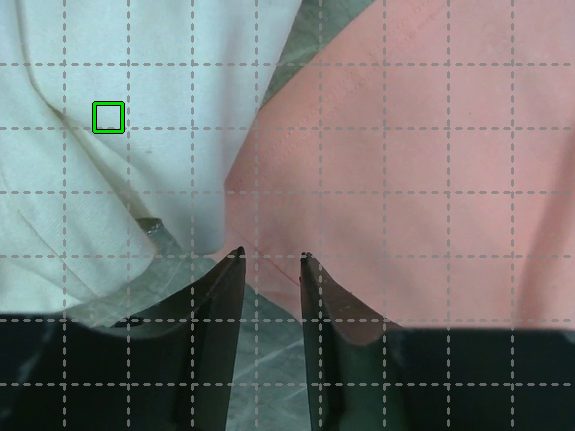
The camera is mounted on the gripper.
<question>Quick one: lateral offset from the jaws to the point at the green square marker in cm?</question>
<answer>left by 3.6</answer>
